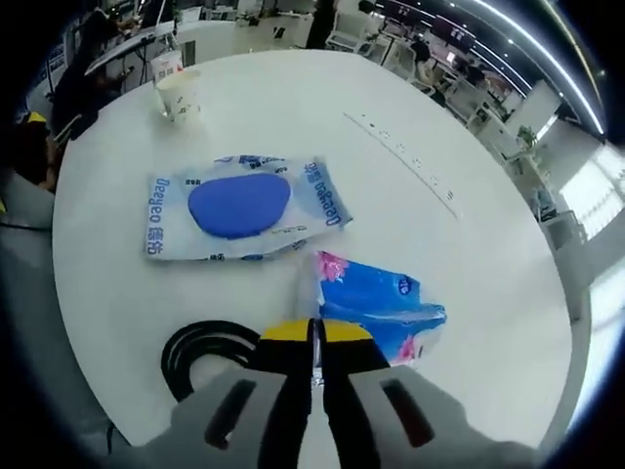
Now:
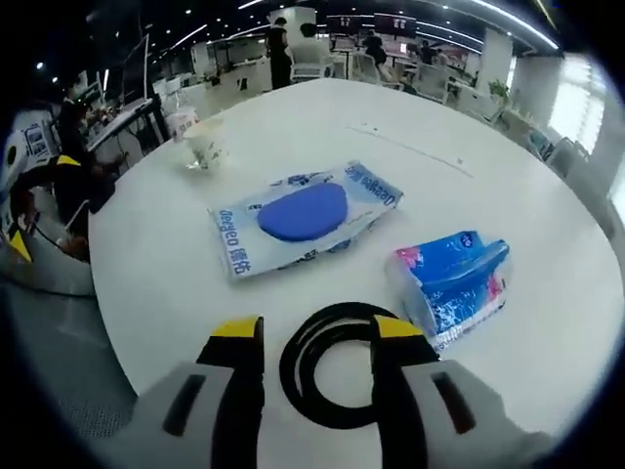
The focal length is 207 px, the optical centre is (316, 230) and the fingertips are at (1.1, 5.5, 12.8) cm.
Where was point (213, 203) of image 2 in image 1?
[162, 165]
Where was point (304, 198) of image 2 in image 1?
[243, 187]
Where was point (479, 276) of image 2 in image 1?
[398, 329]
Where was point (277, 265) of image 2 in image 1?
[187, 257]
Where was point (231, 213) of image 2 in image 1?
[169, 183]
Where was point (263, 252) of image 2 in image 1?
[180, 238]
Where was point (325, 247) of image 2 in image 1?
[236, 254]
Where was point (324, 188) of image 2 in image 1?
[270, 180]
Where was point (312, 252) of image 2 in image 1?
[219, 256]
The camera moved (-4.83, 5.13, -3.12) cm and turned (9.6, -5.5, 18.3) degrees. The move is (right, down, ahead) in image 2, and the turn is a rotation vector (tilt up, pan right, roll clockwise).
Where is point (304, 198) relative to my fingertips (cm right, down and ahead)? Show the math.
In image 1: (243, 187)
Lens distortion: small
Without the rotation = (243, 187) rotated by (-9.6, 5.5, -18.3) degrees = (261, 243)
Disparity in y = 243 − 198 = 45 px
Pixels from centre = 243 − 230 = 13 px
Depth = (focal length × move down − pixels from centre × move ahead) ÷ disparity = (207 × 5.13 − 13 × (-3.12)) ÷ 45 = (1061.91 − (-40.56)) ÷ 45 = 1102.47 ÷ 45 = 24.5 cm
Right of the camera = (x − centre x) × depth ÷ focal length = (304 − 316) × 24.5 ÷ 207 = -1.4 cm
Down from the camera = (y − centre y) × depth ÷ focal length = (198 − 230) × 24.5 ÷ 207 = -3.8 cm
Offset = (right, down, depth) − fingertips = (-1.4, -3.8, 24.5) − (1.1, 5.5, 12.8) = (-2.5, -9.3, 11.7) cm
Would closing now pinch that exact spot? no
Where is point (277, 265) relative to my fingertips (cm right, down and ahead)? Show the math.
In image 1: (187, 257)
Lens distortion: too large to triangulate
Estimated depth ≈ 19.0 cm
Right of the camera = (x − centre x) × depth ÷ focal length = (277 − 316) × 19.0 ÷ 207 = -3.6 cm
Down from the camera = (y − centre y) × depth ÷ focal length = (265 − 230) × 19.0 ÷ 207 = 3.2 cm
Offset = (right, down, depth) − fingertips = (-3.6, 3.2, 19.0) − (1.1, 5.5, 12.8) = (-4.7, -2.3, 6.2) cm
Would closing now pinch that exact spot? no
